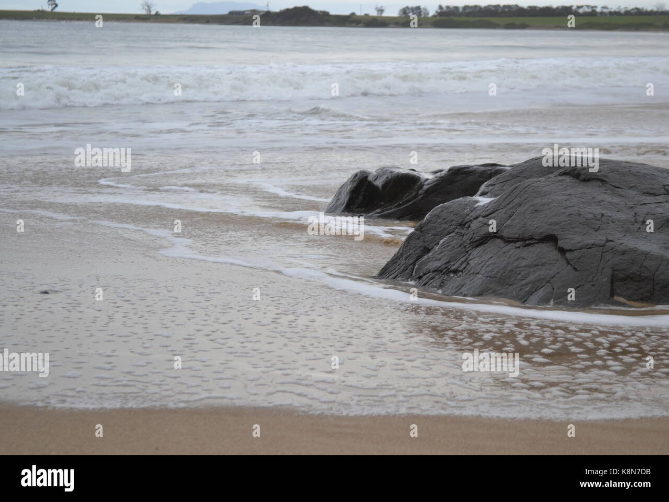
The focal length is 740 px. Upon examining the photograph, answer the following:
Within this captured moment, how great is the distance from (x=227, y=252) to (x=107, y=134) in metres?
9.35

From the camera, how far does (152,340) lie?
11.9 ft

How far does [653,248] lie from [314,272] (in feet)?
7.06

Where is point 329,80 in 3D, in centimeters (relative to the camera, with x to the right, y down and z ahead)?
(-16, -591, 2556)

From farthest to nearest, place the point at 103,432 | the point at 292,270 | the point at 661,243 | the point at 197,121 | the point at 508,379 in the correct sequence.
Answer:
the point at 197,121 > the point at 292,270 > the point at 661,243 > the point at 508,379 > the point at 103,432

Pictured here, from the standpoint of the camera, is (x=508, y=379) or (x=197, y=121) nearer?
(x=508, y=379)

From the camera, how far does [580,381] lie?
3234 millimetres

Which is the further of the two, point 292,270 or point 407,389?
point 292,270

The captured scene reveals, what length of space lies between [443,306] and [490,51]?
47.1 metres

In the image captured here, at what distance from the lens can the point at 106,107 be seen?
64.2 feet

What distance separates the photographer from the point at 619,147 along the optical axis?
11.8 m

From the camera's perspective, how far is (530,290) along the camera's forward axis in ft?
14.1

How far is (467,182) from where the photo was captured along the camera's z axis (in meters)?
7.05

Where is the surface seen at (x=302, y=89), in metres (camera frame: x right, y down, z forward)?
(-1.05, -5.31, 24.21)

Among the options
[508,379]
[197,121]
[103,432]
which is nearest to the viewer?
[103,432]

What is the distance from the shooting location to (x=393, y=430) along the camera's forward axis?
2.78 m

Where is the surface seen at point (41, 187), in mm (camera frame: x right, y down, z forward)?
(-3343, -728, 8436)

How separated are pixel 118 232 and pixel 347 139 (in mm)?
7708

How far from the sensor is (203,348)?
11.6ft

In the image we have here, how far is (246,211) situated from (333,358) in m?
4.02

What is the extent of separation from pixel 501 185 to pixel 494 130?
9.82 m

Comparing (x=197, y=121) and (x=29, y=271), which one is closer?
(x=29, y=271)
